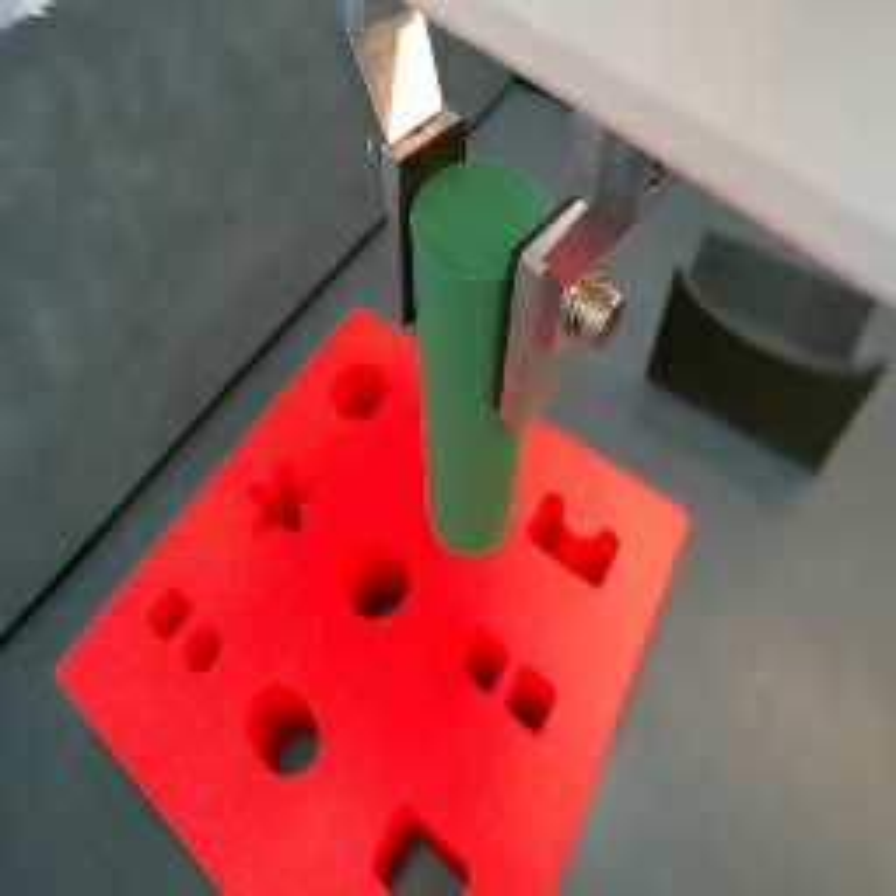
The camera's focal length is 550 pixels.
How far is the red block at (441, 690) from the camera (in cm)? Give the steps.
True size ~ 22.9 cm
Opposite edges: (173, 528), (592, 782)
Size in pixels = sqrt((592 - 173)**2 + (782 - 528)**2) = 490 px
Distance = focal length * true size / size in pixels = 550 * 22.9 / 490 = 25.7 cm
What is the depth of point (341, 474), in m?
0.307
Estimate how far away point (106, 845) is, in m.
0.270
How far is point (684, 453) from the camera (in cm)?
36.6
